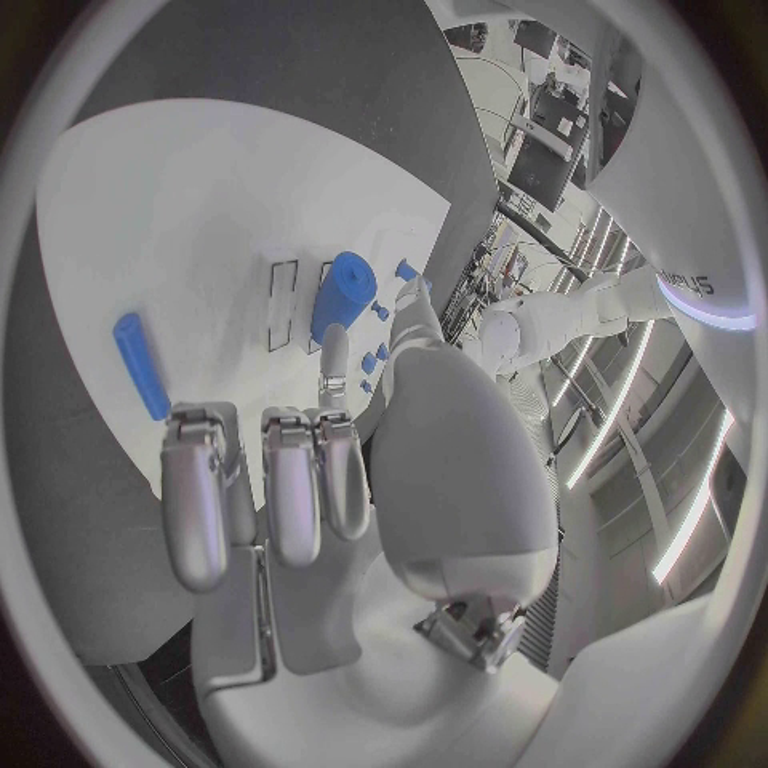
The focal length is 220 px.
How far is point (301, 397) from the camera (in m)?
0.235
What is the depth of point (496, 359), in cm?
34.2
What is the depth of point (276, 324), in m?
0.135
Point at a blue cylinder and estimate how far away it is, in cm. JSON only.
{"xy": [344, 292], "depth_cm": 12.8}
